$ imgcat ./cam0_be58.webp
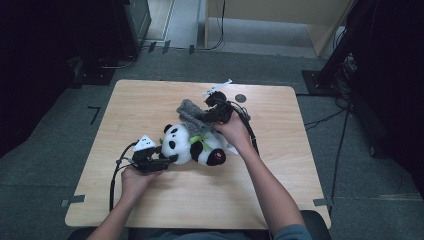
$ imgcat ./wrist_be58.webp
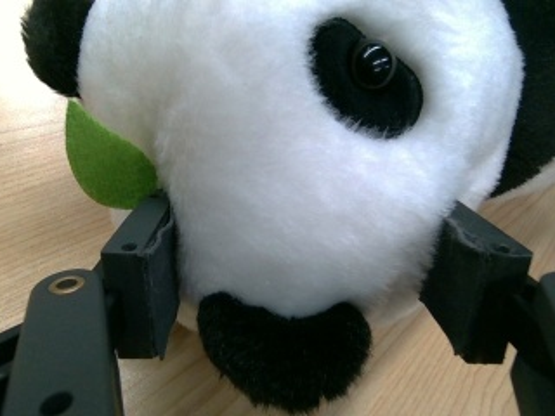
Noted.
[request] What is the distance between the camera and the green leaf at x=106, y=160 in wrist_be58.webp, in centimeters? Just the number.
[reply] 10.4
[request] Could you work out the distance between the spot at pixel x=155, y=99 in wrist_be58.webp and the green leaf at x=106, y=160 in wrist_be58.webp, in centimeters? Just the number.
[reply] 2.5
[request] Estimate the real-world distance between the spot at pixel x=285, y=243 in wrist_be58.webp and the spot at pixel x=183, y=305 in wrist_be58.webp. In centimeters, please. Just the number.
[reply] 2.8
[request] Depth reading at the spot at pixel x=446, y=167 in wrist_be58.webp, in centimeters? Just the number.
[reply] 9.1
